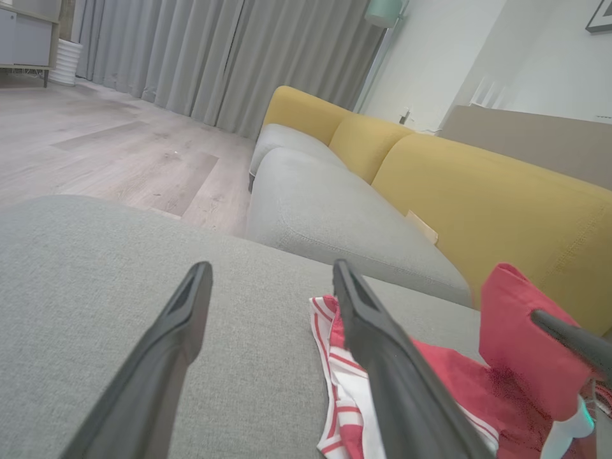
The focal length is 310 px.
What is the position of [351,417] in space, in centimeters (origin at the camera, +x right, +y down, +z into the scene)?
(3.3, 13.7, 22.4)

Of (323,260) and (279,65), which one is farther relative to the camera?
(279,65)

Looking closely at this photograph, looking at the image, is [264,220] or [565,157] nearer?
[264,220]

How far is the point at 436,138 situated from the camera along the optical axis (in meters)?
1.494

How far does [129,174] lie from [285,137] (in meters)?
1.016

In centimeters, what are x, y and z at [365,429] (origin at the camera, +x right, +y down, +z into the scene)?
(4.3, 14.4, 22.1)

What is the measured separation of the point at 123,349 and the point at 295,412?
5.51 inches

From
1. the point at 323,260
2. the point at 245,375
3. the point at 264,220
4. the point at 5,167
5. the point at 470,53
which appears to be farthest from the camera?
the point at 470,53

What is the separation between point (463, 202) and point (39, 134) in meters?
1.932

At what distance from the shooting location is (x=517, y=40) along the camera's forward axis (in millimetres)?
1812

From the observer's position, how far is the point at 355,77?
3645 millimetres

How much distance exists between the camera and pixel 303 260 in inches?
19.82

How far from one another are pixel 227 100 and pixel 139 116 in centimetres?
117.9

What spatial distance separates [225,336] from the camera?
270mm

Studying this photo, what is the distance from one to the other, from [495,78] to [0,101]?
9.400 feet

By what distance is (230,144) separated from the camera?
2990 millimetres

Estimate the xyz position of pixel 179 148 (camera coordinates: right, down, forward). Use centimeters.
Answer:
(-90.5, -58.0, 216.6)

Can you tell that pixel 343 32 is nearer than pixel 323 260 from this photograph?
No

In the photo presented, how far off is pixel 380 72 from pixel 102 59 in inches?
116.01

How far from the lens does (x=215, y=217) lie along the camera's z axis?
4.550 feet

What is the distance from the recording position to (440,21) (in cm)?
239.6

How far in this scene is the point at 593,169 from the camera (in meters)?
1.038

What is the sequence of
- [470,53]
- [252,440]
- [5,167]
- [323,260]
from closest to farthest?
[252,440] → [323,260] → [5,167] → [470,53]
